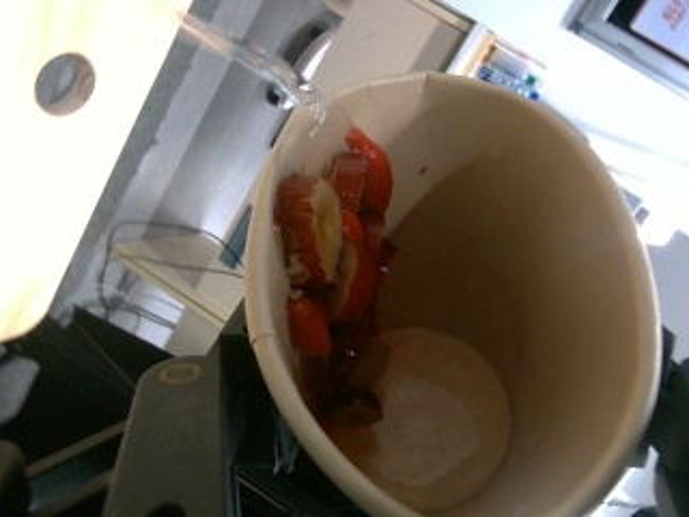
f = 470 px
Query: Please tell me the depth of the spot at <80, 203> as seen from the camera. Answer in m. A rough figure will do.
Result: 0.45 m or so.
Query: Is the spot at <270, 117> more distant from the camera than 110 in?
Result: No.
